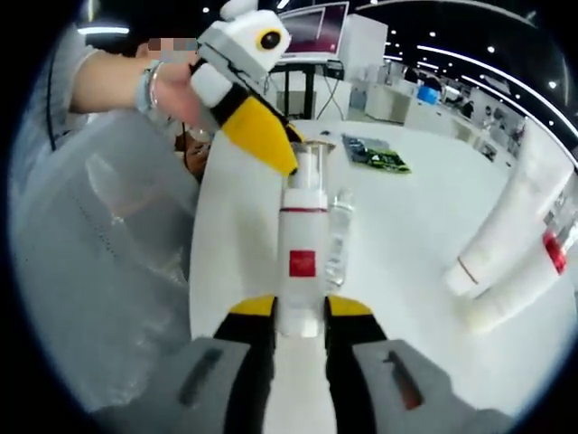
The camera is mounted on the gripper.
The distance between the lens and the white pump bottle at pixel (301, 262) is 0.10 metres.
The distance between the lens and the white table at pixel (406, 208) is 0.24 metres.
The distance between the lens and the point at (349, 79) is 3.35 metres.
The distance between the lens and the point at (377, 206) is 0.24 metres.
